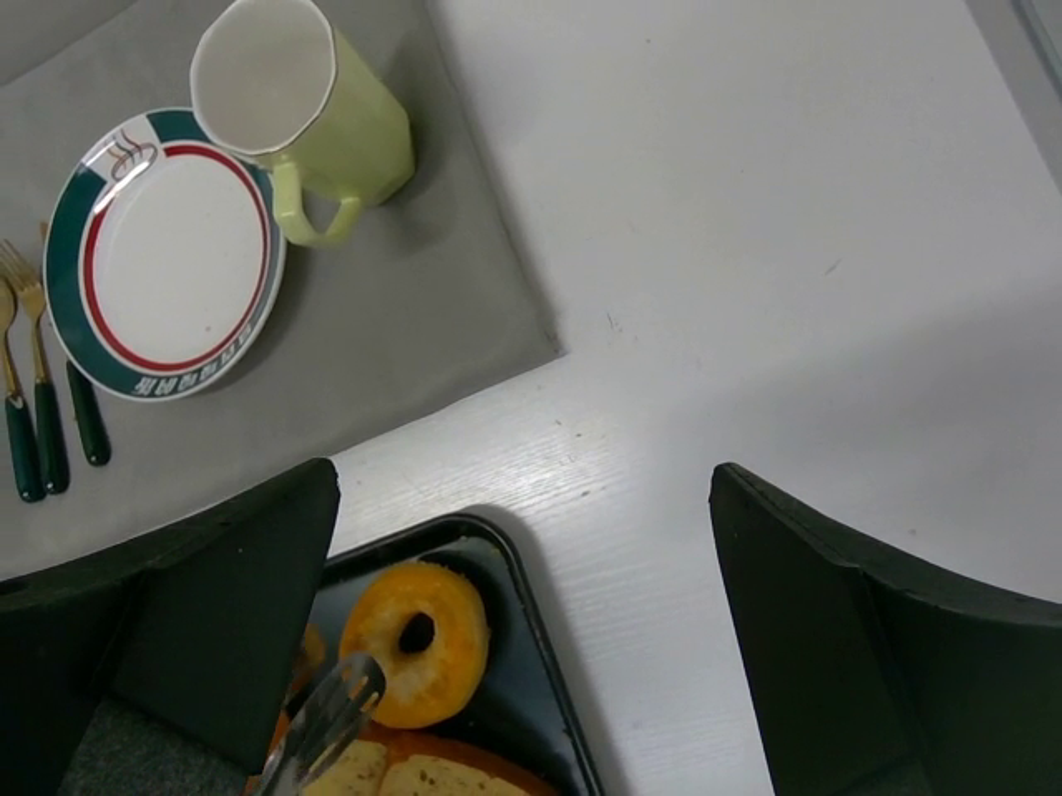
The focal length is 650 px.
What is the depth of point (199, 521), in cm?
10.3
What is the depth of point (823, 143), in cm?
35.3
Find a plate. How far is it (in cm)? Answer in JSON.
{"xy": [163, 252], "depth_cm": 45.3}
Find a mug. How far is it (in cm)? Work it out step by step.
Pixel: (286, 95)
Edge pixels: (244, 158), (361, 58)
Size in the image = sqrt((361 - 244)^2 + (158 - 58)^2) = 154 px
Real size: about 7.8 cm
Distance from the camera = focal length * real size / size in the image = 650 * 7.8 / 154 = 32.9 cm
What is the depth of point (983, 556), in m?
0.32
